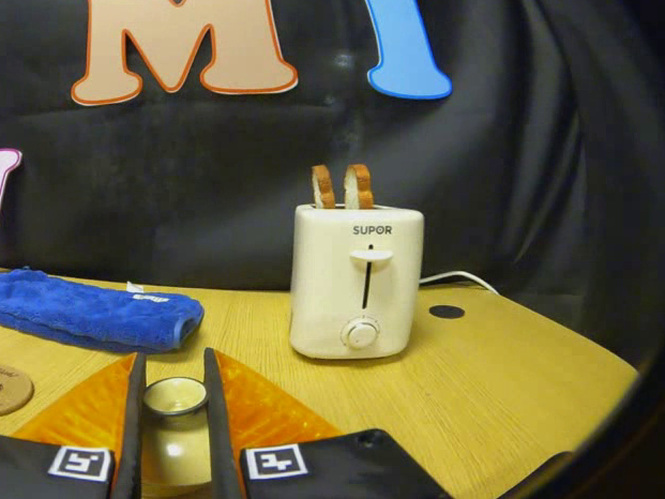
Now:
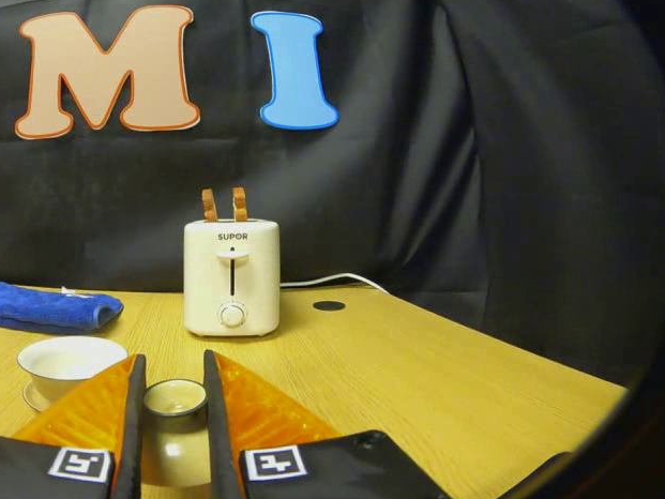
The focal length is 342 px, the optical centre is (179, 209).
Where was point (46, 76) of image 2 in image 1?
[107, 32]
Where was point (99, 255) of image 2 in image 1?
[172, 243]
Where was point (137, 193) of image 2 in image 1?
[223, 170]
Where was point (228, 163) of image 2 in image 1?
[333, 135]
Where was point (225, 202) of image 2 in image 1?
[338, 183]
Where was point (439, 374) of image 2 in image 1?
[579, 405]
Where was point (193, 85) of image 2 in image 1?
[286, 42]
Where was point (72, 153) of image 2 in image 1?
[142, 122]
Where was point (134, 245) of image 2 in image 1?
[216, 232]
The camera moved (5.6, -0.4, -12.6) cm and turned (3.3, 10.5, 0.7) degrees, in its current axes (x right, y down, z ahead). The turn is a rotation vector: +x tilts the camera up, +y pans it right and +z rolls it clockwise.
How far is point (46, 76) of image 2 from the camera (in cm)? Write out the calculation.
Same point in image 1: (107, 32)
Lens distortion: too large to triangulate
Depth ≈ 67.0 cm
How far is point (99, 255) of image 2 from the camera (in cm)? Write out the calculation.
Same point in image 1: (172, 243)
Lens distortion: too large to triangulate
Depth ≈ 75.6 cm
